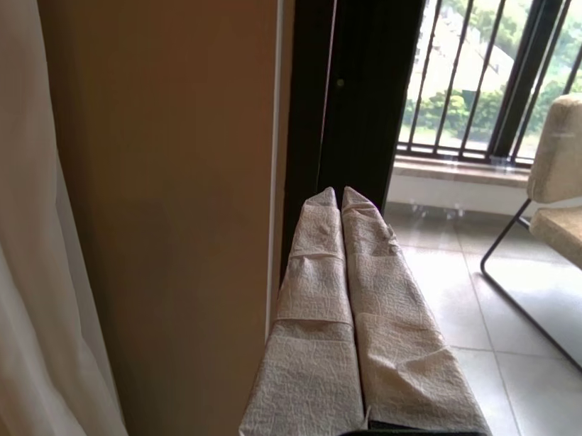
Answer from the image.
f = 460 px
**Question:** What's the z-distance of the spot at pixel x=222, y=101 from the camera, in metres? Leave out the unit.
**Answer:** 0.361

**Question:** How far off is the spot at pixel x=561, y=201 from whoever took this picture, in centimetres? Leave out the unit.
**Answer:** 178.3

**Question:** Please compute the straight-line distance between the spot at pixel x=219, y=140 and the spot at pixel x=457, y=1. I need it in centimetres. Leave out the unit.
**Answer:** 185.3

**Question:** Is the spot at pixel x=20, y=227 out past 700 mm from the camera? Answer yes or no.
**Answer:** no

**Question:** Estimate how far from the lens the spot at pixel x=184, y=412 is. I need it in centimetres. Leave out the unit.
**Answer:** 57.8

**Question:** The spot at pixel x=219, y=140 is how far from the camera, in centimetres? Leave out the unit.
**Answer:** 37.8

